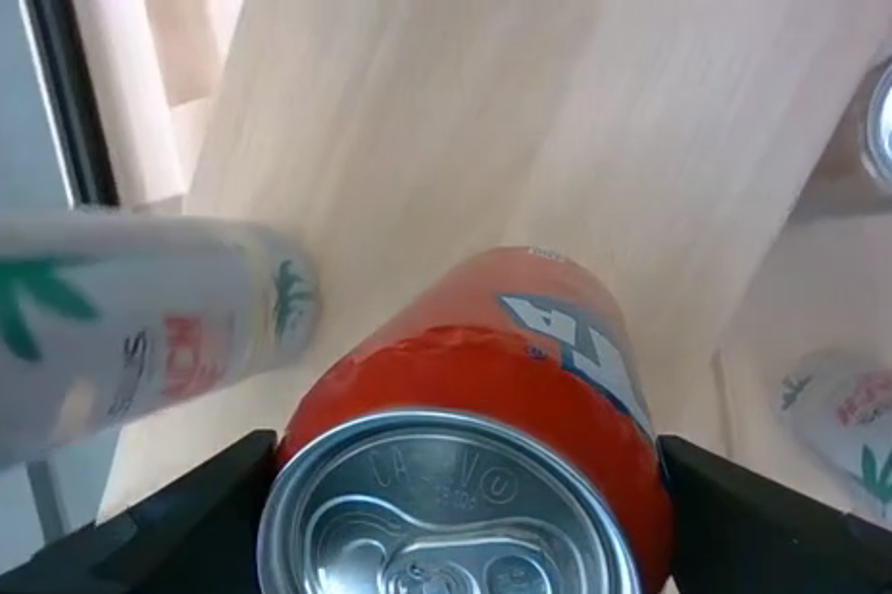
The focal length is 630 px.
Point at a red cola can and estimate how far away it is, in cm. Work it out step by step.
Pixel: (466, 535)
Opposite edges: (283, 469), (658, 469)
Size in pixels = 658 - 283 = 375 px
Real size: about 5.3 cm
Distance = focal length * real size / size in pixels = 630 * 5.3 / 375 = 8.9 cm
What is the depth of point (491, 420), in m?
0.080
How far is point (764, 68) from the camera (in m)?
0.181
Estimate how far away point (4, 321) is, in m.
0.103
